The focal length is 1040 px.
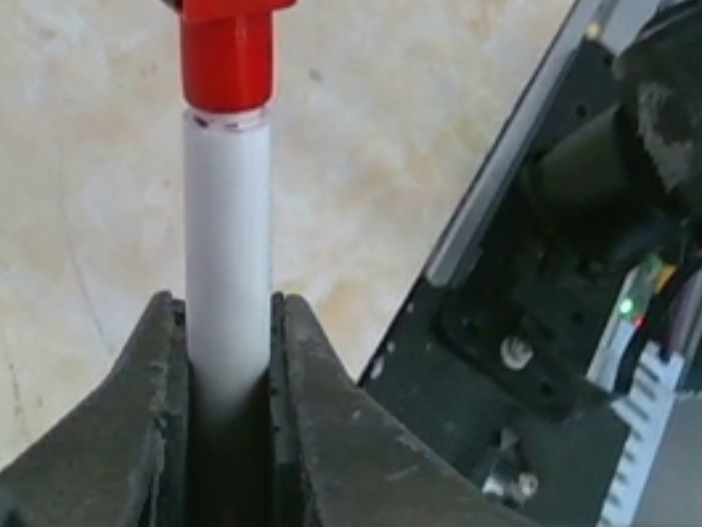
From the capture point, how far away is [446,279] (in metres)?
0.45

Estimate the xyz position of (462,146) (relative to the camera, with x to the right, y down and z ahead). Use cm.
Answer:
(5.0, -5.3, 47.6)

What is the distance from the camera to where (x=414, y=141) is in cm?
46.4

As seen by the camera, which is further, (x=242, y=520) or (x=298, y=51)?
(x=298, y=51)

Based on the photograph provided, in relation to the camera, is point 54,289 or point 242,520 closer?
point 242,520

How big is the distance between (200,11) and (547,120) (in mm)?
425

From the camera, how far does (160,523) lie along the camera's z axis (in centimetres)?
8.6

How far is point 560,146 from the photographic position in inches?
17.99

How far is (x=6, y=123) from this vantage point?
367 millimetres

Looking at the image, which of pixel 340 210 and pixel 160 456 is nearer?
pixel 160 456

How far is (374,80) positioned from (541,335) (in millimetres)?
132

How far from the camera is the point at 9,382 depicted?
0.34 metres

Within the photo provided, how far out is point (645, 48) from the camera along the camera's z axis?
0.39 metres

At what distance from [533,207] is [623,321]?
0.07 meters

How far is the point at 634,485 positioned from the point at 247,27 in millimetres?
398

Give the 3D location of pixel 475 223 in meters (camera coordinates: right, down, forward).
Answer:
(0.054, -0.018, 0.464)

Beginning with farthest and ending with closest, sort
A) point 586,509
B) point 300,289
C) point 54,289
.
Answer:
point 586,509, point 300,289, point 54,289

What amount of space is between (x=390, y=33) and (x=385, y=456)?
16.03 inches

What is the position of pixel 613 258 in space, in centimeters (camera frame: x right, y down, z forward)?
(11.1, -0.3, 45.9)

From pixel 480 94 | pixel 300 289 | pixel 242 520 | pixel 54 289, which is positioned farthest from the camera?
pixel 480 94

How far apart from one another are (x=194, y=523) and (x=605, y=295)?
1.246 feet

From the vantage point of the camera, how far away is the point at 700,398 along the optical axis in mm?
494

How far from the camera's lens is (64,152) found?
37.6cm
